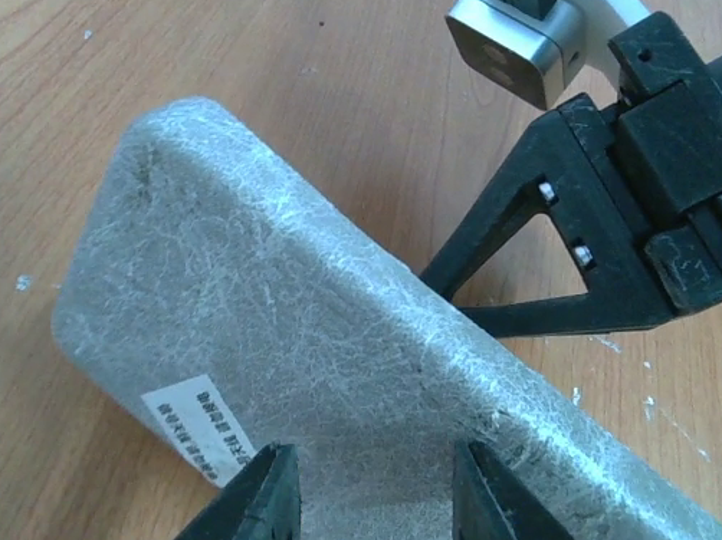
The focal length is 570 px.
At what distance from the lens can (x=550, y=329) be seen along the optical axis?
0.528 feet

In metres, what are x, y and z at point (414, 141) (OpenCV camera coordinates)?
(0.024, -0.056, 0.247)

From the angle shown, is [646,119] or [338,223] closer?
[338,223]

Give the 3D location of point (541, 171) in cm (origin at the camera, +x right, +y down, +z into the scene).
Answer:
(5.1, -2.8, 16.0)

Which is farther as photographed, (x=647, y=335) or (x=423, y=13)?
(x=423, y=13)

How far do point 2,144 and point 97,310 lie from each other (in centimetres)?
9.4

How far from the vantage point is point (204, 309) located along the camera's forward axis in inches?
4.09

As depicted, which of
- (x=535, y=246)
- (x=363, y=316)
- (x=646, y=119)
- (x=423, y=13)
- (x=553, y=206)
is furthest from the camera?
(x=423, y=13)

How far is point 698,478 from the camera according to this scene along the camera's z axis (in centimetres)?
21.6

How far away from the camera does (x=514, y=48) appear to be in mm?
175

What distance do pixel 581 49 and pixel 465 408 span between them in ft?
0.453

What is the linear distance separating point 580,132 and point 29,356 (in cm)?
16.0

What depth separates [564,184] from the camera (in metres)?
0.156

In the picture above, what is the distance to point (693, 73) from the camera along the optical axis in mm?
123

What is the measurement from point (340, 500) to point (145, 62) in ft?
0.573

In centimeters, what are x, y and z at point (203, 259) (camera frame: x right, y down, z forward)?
(-2.7, -0.2, 9.9)

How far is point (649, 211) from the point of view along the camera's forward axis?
14.2 centimetres

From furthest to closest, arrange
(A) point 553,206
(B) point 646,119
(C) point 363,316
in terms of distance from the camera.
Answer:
1. (A) point 553,206
2. (B) point 646,119
3. (C) point 363,316

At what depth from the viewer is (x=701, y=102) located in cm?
12.1

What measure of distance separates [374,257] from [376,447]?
0.035m

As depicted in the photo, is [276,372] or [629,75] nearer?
[276,372]

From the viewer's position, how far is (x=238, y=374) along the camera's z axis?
108mm
